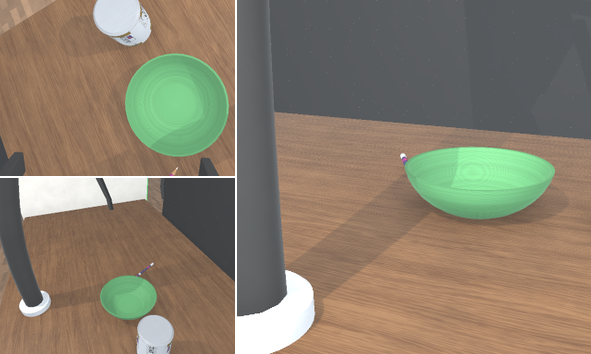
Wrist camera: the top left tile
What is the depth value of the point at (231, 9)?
41.3 cm from the camera.
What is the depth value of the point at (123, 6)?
35.7 cm from the camera.
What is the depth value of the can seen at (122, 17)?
35.7 cm from the camera.
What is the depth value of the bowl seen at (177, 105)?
43.8 cm from the camera.
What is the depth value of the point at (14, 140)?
54.3 cm from the camera.
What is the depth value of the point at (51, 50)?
51.8 cm from the camera.
